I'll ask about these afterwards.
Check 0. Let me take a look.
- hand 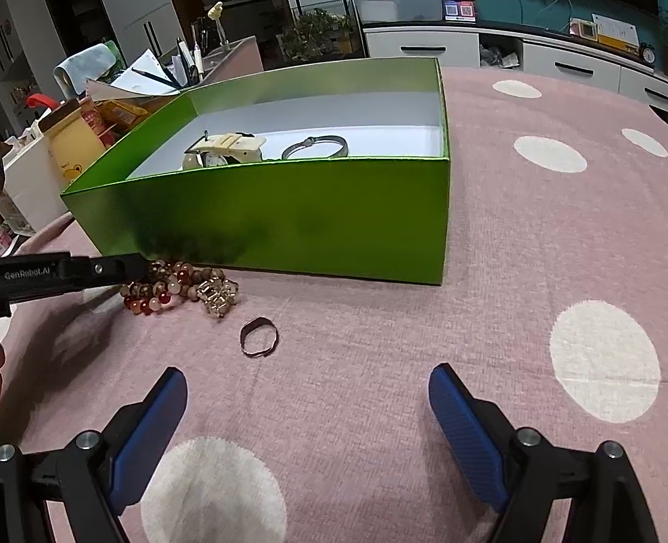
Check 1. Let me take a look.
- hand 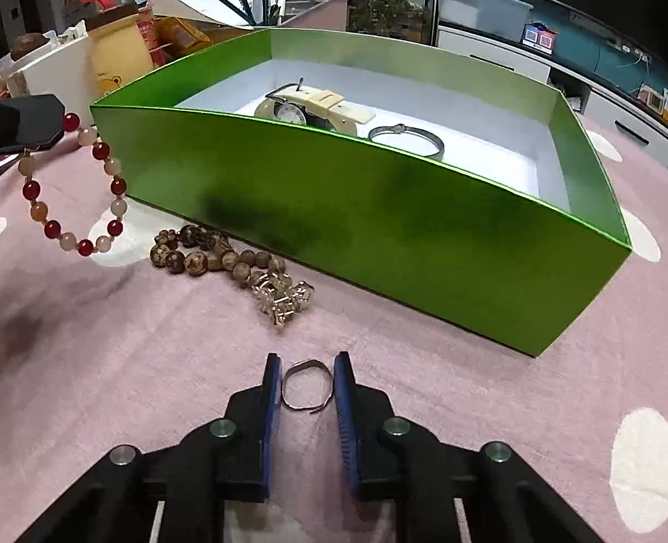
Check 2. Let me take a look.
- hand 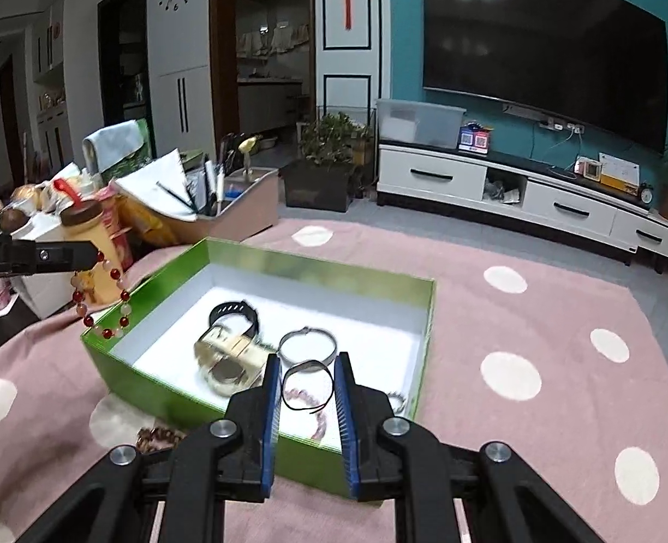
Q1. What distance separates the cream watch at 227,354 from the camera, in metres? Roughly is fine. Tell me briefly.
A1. Approximately 0.26 m.

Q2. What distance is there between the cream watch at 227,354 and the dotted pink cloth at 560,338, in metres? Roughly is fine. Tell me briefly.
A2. Around 0.39 m.

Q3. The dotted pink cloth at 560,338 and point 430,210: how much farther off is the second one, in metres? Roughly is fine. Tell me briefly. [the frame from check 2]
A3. My estimate is 1.53 m.

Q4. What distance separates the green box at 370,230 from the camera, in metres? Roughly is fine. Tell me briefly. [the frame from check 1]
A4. The camera is 0.13 m from the green box at 370,230.

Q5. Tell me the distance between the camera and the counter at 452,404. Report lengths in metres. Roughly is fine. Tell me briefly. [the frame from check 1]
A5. It's roughly 0.12 m from the lens.

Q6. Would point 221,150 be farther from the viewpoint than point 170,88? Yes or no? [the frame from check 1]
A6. No

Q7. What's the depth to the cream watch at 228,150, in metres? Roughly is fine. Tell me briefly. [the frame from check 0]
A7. That's 0.21 m.

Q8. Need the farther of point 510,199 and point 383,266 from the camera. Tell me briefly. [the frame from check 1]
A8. Point 383,266.

